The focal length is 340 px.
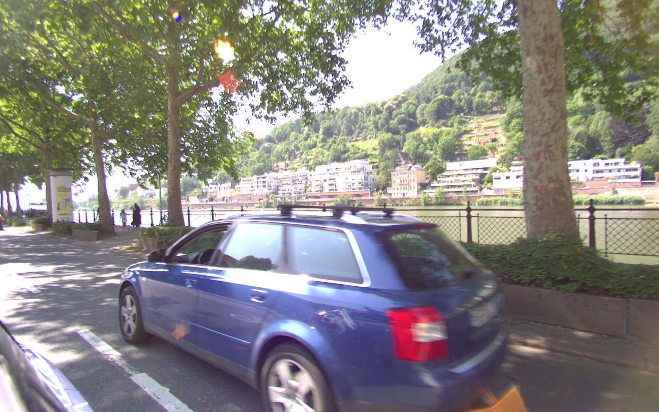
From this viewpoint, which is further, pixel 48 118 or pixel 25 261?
pixel 48 118

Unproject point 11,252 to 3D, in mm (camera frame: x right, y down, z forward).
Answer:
(-11083, 1648, 12137)

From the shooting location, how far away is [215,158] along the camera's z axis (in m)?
20.9

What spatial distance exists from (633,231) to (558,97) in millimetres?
4011

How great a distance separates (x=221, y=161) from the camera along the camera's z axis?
73.5ft

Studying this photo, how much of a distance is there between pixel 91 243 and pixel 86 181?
68.5 feet

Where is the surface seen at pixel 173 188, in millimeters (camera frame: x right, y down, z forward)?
(-5618, -592, 12725)

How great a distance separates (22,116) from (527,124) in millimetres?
35966

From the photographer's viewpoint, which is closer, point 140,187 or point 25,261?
point 25,261

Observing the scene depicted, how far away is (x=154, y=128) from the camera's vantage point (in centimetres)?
2193

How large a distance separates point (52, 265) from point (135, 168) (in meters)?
21.8

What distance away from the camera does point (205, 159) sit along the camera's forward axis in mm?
18881

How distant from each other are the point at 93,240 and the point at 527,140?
17.8 meters

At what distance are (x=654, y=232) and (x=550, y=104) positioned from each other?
4.05 metres

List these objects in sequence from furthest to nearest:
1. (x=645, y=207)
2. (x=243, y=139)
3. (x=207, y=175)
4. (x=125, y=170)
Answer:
(x=125, y=170), (x=243, y=139), (x=207, y=175), (x=645, y=207)

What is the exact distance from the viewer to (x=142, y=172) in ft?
93.3

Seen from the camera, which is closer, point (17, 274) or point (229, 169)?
point (17, 274)

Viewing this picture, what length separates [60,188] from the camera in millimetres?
23860

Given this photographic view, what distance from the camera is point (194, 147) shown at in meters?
21.2

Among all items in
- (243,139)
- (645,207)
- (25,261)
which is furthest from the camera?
(243,139)

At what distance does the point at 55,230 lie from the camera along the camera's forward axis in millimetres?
21775

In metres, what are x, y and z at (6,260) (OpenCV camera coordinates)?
(-9.26, 1.58, 9.96)

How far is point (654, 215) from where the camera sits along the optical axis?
6463mm
